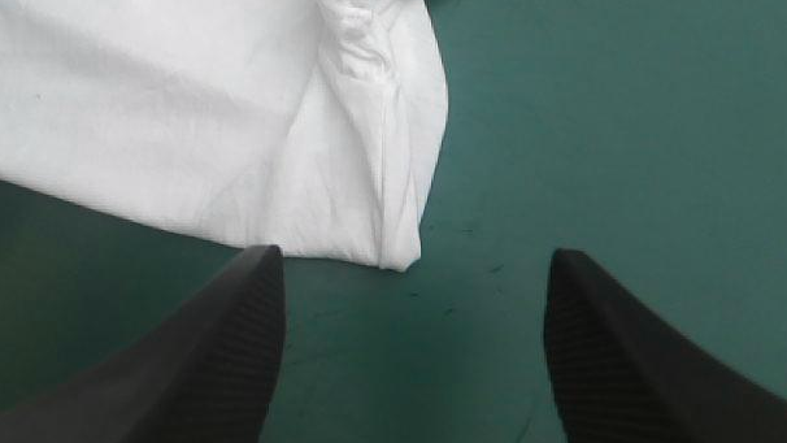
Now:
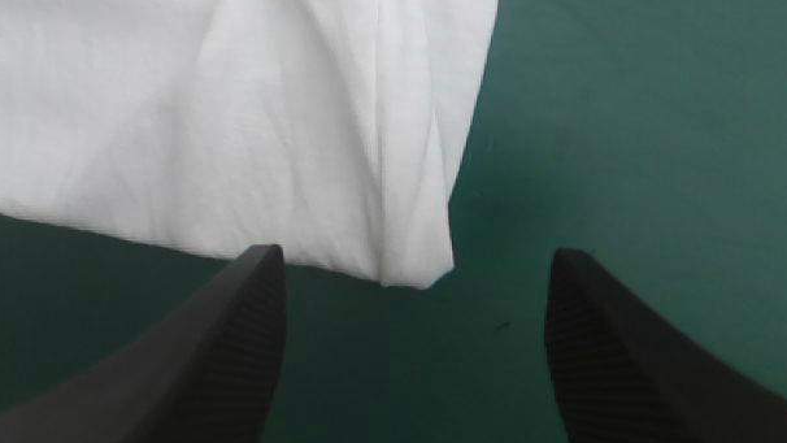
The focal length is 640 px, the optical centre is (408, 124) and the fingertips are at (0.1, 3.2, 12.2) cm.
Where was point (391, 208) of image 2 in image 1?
[387, 216]
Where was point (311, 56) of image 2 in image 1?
[346, 137]
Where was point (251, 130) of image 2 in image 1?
[309, 180]
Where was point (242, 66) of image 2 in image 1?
[307, 144]
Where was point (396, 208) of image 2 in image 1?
[390, 215]
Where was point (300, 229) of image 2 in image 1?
[335, 234]
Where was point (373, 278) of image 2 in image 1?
[375, 263]
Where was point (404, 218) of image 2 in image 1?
[394, 223]
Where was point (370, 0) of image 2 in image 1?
[380, 106]
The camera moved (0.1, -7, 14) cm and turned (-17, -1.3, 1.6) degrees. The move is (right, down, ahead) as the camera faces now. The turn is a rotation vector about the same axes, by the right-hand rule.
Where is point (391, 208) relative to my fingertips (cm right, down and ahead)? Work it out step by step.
In image 1: (387, 216)
Lens distortion: small
With the camera's turn undone = (387, 216) rotated by (17, 1.3, -1.6) degrees = (402, 25)
Parallax in y = 25 - 208 = -183 px
Pixels from centre = 25 - 124 = -99 px
Depth = (focal length · move down - pixels from centre · move ahead) / parallax = (640 · (-7) - (-99) · 14) / (-183) = (-4480 - (-1386)) / (-183) = -3094 / (-183) = 16.9 cm
Right of the camera = (x - centre x) · depth / focal length = (391 - 408) · 16.9 / 640 = -0.4 cm
Down from the camera = (y - centre y) · depth / focal length = (208 - 124) · 16.9 / 640 = 2.2 cm
Offset = (right, down, depth) - fingertips = (-0.4, 2.2, 16.9) - (0.1, 3.2, 12.2) = (-0.5, -1.0, 4.7) cm
If I closed now, would that point be between the fingertips? no
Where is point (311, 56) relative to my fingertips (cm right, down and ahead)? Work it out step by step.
In image 1: (346, 137)
Lens distortion: small
With the camera's turn undone = (346, 137) rotated by (17, 1.3, -1.6) degrees = (356, -56)
Parallax in y = -56 - 56 = -112 px
Pixels from centre = -56 - 124 = -180 px
Depth = (focal length · move down - pixels from centre · move ahead) / parallax = (640 · (-7) - (-180) · 14) / (-112) = (-4480 - (-2520)) / (-112) = -1960 / (-112) = 17.5 cm
Right of the camera = (x - centre x) · depth / focal length = (311 - 408) · 17.5 / 640 = -2.7 cm
Down from the camera = (y - centre y) · depth / focal length = (56 - 124) · 17.5 / 640 = -1.9 cm
Offset = (right, down, depth) - fingertips = (-2.7, -1.9, 17.5) - (0.1, 3.2, 12.2) = (-2.8, -5.1, 5.3) cm
If I closed now, would that point be between the fingertips? no
